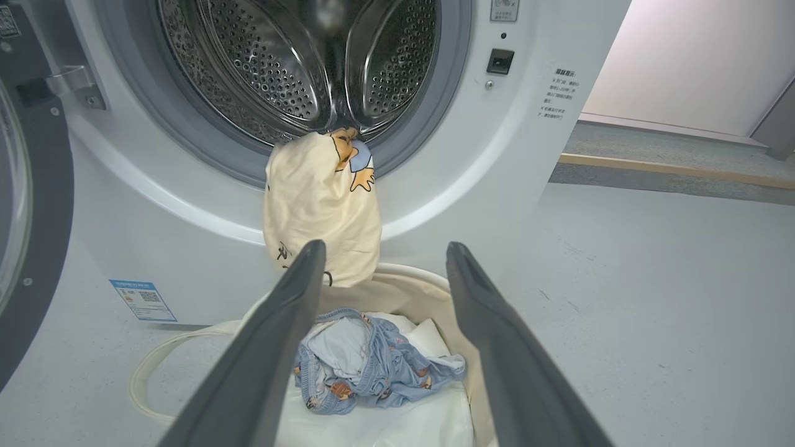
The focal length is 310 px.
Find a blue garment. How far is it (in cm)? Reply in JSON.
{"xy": [372, 367], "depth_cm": 34.7}
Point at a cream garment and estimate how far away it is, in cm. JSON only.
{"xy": [317, 205], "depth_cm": 32.9}
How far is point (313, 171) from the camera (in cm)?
33.3
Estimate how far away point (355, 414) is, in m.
0.360
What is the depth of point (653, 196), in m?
1.148
